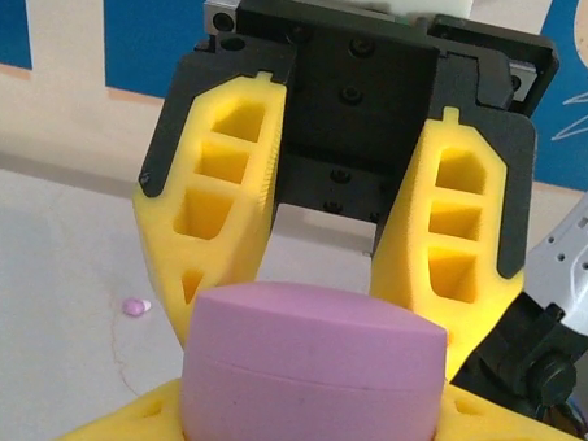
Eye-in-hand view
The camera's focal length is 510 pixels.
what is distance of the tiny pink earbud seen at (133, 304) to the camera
52.1 centimeters
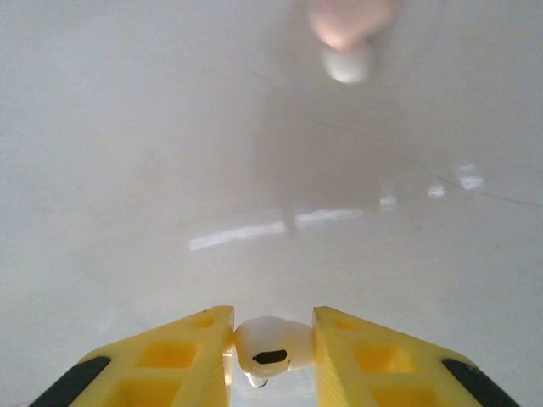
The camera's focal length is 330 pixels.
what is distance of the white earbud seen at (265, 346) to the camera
8.1 centimeters
